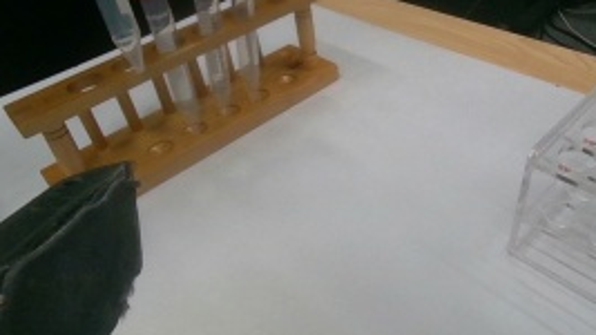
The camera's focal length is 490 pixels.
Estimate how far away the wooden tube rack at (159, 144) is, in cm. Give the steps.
Real size ≈ 21.5 cm
Edge pixels: (54, 156), (312, 45)
Size in the image = √((312 - 54)² + (156 - 45)²) = 281 px
Depth = focal length × real size / size in the image = 490 × 21.5 / 281 = 37.5 cm
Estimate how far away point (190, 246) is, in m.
0.30
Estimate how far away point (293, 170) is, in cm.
34.4
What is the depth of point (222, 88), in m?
0.37
